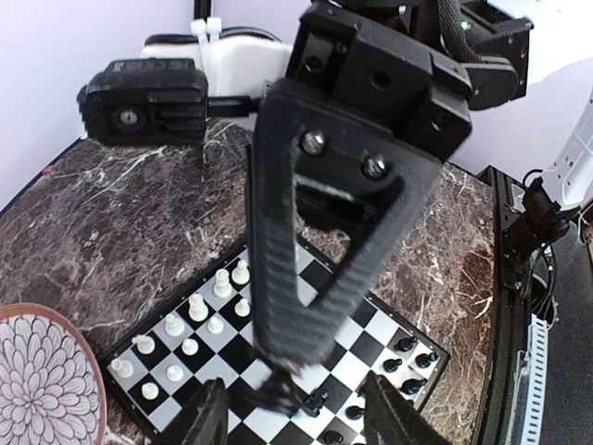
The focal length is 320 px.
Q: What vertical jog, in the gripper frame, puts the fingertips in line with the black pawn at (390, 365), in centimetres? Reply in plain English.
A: For the arm to point straight at the black pawn at (390, 365), its up/down shift in the gripper's frame is 17.1 centimetres down.
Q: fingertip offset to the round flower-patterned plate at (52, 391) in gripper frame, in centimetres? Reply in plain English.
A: My fingers reach the round flower-patterned plate at (52, 391) once I move 24.6 centimetres left, 16.5 centimetres down and 7.8 centimetres forward.
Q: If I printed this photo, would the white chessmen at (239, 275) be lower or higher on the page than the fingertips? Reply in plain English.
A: In the photo, the white chessmen at (239, 275) appears higher than the fingertips.
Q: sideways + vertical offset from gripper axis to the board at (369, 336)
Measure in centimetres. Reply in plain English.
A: To center the board at (369, 336) on the tool axis, the gripper moves 8.4 centimetres right and 15.7 centimetres down.
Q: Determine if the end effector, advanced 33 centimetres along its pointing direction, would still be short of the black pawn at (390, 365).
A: No
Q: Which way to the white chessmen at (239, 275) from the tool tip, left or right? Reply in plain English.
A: In the photo, the white chessmen at (239, 275) is found to the left of the gripper.
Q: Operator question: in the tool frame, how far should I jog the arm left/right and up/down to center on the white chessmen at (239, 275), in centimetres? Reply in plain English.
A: In the tool frame, pointing the fingers straight at the white chessmen at (239, 275) calls for a shift of 5.7 centimetres left and 10.1 centimetres down.
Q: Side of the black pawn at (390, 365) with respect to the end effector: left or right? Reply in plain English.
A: The black pawn at (390, 365) lies to the gripper's right.
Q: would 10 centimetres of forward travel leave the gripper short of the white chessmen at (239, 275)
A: Yes
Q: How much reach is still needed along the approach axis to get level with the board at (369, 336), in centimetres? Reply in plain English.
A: Counting only the direction the gripper points, the board at (369, 336) is ahead of the jaw tips by 18.6 centimetres.
